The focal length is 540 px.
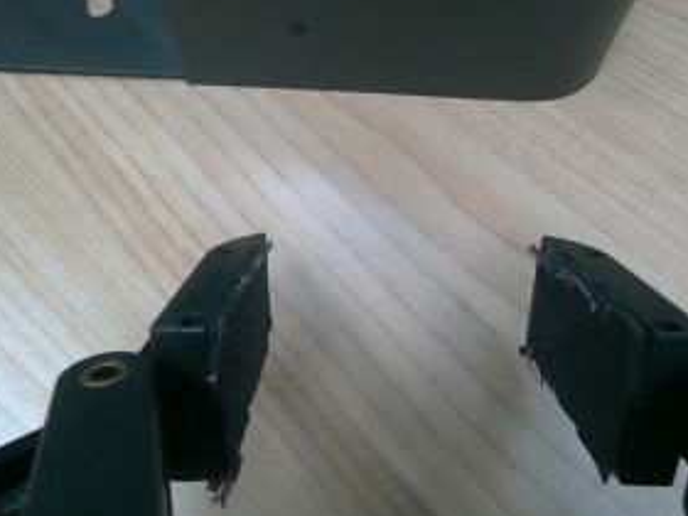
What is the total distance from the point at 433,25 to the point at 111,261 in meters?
0.09

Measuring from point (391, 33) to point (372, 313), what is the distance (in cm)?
6.8

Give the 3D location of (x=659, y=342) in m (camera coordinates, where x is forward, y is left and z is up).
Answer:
(0.064, -0.038, -0.010)

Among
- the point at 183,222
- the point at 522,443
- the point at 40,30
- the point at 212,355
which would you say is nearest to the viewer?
the point at 212,355

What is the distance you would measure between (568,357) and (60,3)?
6.69 inches

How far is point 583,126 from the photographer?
0.14m

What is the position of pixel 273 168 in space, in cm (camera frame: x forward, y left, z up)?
(13.5, 1.8, 2.3)

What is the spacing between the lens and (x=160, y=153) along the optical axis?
0.448ft

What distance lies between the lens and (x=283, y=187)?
0.434 ft

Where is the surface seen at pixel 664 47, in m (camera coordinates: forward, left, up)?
(0.156, -0.095, 0.062)

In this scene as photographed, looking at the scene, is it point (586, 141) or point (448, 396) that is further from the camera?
point (586, 141)

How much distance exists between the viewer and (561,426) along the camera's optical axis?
10.7cm

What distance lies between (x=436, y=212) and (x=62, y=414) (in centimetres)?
9.4

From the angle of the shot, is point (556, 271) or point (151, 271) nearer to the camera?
point (556, 271)

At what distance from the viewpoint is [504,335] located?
11.6 cm

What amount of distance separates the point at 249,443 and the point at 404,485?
0.102ft

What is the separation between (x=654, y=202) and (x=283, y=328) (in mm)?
96

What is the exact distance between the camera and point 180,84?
14.7 centimetres

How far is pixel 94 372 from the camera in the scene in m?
0.06

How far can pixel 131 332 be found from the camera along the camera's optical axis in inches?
4.54

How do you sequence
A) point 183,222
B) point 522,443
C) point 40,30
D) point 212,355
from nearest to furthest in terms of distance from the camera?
point 212,355, point 522,443, point 183,222, point 40,30

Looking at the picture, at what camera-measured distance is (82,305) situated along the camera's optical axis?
0.12 meters
